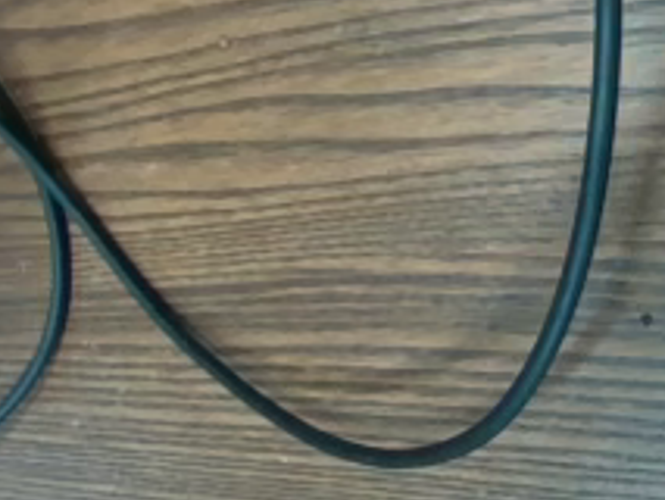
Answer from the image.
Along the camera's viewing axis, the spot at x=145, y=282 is 26.1 cm out.
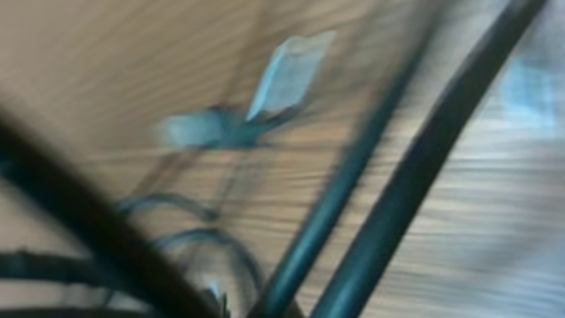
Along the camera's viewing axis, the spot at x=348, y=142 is 24.8 cm out.
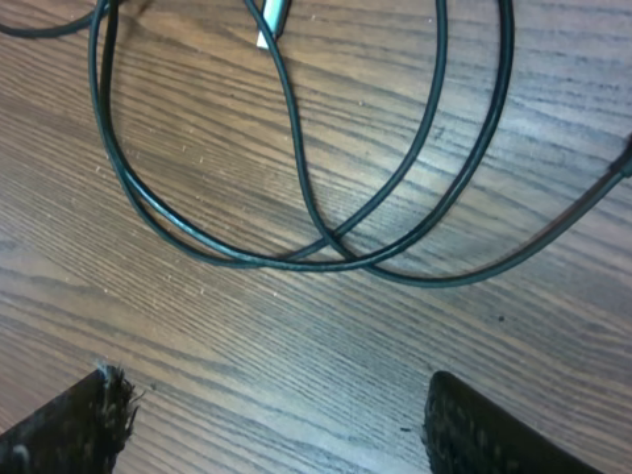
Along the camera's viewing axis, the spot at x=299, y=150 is 20.2 cm out.
